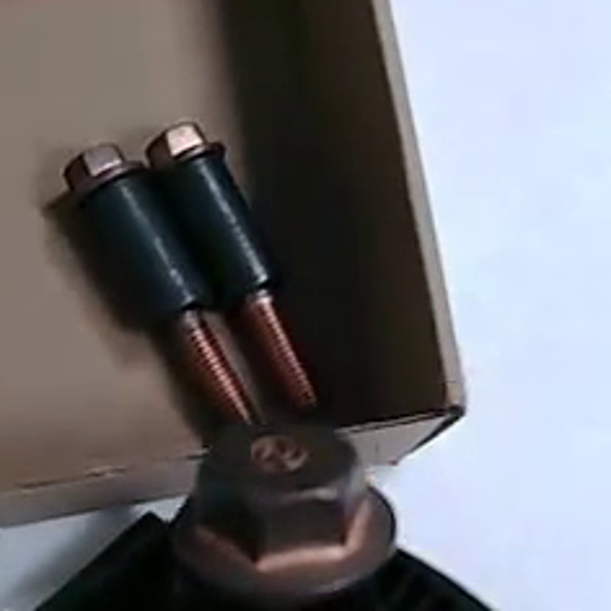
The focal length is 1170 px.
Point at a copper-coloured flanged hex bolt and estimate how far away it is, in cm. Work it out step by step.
Pixel: (198, 187)
Edge pixels: (213, 281), (270, 256)
Apparent size = sqrt((270 - 213)^2 + (281 - 256)^2) = 62 px
Physical size: about 1.6 cm
Depth = focal length * physical size / apparent size = 1170 * 1.6 / 62 = 30.2 cm
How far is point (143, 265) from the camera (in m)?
0.29
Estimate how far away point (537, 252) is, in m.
0.33
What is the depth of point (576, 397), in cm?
31.9
